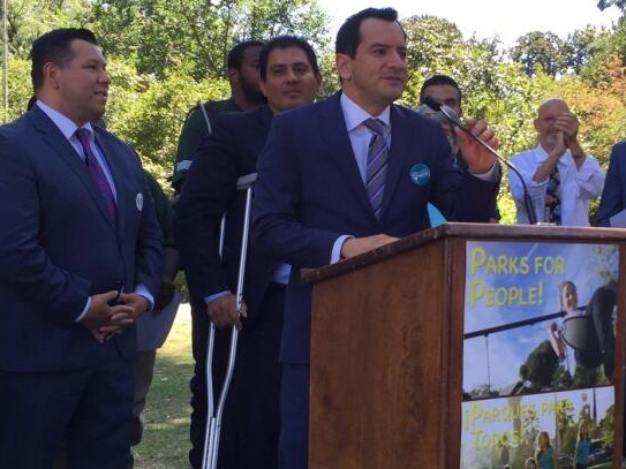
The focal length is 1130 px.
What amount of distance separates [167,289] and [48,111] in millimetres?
1295

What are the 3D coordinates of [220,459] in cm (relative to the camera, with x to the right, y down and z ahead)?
(-42, 103, 521)

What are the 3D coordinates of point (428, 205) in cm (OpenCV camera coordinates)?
(37, -9, 361)

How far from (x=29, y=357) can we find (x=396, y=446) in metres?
1.59

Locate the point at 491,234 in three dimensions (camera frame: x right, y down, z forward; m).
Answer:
(0.44, 0.00, 2.78)

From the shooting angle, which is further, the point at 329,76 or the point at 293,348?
the point at 329,76

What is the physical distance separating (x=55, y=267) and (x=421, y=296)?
62.0 inches

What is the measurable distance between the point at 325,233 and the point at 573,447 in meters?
0.97

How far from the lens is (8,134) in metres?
4.04

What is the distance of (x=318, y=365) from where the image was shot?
10.6 ft

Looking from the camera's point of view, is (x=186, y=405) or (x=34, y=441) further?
(x=186, y=405)

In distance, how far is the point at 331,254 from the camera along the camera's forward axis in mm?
3321

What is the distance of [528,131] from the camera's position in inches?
881

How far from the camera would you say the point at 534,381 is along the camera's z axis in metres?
2.92

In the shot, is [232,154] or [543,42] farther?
[543,42]

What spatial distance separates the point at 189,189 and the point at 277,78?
0.60 metres

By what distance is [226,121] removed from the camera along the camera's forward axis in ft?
16.3

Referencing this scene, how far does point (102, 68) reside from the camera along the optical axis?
421 centimetres

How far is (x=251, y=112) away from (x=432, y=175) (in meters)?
1.55

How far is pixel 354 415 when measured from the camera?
121 inches

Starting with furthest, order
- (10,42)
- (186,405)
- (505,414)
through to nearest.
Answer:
(10,42)
(186,405)
(505,414)

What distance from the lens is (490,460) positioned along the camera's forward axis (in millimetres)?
2839

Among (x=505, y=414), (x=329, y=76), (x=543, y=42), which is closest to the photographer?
(x=505, y=414)
